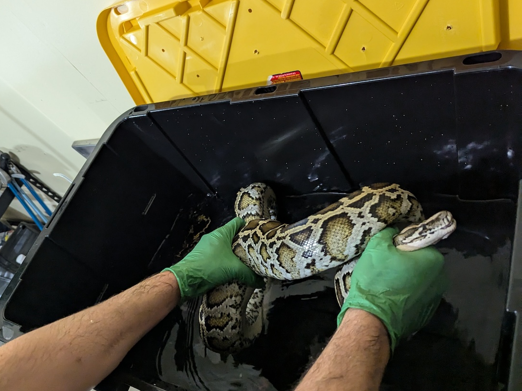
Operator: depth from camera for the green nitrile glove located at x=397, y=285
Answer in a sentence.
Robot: That's 66.6 cm.
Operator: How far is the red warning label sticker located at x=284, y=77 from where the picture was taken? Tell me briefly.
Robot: Somewhere near 83.2 cm.
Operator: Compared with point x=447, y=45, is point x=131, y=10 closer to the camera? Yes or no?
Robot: no
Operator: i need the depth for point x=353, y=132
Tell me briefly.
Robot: Somewhere near 78.1 cm.
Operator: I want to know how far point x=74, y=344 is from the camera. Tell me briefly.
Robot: Close to 68.9 cm.
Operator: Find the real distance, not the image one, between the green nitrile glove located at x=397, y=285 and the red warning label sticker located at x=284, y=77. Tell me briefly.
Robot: About 41.1 cm, straight-line.
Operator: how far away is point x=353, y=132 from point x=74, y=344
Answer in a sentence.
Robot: My estimate is 56.8 cm.
